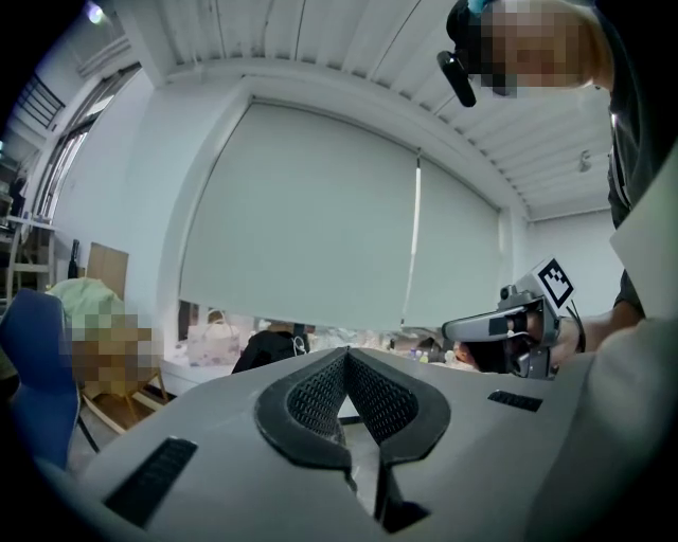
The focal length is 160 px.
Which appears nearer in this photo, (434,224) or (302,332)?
(302,332)

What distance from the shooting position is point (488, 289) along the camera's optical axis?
5.302 ft

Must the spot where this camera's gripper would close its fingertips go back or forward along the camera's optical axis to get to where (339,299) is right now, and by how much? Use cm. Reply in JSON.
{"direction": "forward", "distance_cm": 100.7}

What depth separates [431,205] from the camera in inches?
53.59

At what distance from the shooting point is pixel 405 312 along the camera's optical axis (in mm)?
1258

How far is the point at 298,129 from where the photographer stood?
1.046 meters

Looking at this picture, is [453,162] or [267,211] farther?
[453,162]

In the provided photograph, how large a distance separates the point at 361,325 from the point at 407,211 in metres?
1.025

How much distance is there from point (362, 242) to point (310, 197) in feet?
1.647

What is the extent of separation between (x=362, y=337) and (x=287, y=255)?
91.9cm

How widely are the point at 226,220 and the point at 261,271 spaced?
1.418 ft

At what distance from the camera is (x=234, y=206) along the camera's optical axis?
93.6 centimetres

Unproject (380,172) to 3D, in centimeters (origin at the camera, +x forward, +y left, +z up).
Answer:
(122.3, -33.7, 83.7)

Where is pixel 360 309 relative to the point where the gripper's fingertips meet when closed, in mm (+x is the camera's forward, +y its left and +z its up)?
(1047, -135, -244)

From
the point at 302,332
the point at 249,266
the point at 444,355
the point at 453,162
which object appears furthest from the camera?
the point at 453,162

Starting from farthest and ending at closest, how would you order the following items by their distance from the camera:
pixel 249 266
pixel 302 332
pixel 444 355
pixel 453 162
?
pixel 453 162
pixel 444 355
pixel 302 332
pixel 249 266

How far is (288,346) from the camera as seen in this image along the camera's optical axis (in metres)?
0.771

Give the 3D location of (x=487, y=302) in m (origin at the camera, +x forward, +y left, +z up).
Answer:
(1.611, -1.884, -0.422)

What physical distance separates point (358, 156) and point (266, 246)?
1.040 meters

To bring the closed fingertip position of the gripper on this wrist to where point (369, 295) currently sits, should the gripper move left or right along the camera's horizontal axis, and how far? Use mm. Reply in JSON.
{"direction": "right", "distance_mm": 200}

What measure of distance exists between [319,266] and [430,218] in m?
1.120

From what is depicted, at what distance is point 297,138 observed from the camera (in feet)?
3.429

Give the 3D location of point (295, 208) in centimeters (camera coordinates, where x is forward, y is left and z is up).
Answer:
(104.4, 32.1, 42.8)

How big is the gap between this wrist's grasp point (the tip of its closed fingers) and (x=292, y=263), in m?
0.990

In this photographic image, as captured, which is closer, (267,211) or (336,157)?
(267,211)

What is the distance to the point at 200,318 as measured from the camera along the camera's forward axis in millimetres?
1025

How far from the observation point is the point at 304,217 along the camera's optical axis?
1061 millimetres
